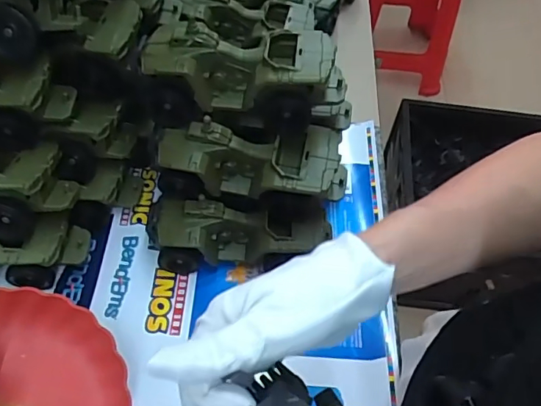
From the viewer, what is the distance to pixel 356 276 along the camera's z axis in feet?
0.86

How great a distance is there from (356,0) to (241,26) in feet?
1.04

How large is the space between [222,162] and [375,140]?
263mm

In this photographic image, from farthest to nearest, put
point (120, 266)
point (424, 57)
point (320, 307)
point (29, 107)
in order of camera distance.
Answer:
point (424, 57)
point (120, 266)
point (29, 107)
point (320, 307)

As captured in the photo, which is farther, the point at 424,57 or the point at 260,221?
the point at 424,57

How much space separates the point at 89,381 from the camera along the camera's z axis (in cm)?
47.4

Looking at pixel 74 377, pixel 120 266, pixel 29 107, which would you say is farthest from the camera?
pixel 120 266

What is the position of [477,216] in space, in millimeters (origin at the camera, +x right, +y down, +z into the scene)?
(129, 8, 306)

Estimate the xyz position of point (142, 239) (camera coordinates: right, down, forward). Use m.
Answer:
(-0.146, 0.041, 0.567)

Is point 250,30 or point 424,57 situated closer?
point 250,30

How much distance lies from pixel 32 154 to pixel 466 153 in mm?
1094

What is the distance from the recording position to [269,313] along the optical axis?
24.7cm

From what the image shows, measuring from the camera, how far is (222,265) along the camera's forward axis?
1.778 ft

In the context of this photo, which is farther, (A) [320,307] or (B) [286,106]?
(B) [286,106]

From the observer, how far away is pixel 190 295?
537mm

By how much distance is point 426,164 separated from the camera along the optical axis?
126.2cm

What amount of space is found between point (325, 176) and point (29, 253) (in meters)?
0.29

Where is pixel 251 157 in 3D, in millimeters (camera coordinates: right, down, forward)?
(-18, -45, 488)

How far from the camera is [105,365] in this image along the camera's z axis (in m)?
0.47

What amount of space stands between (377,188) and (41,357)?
41.5 centimetres

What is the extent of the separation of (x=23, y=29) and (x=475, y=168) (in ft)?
1.20

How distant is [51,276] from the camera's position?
0.51 metres

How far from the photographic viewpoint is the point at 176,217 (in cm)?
51.1
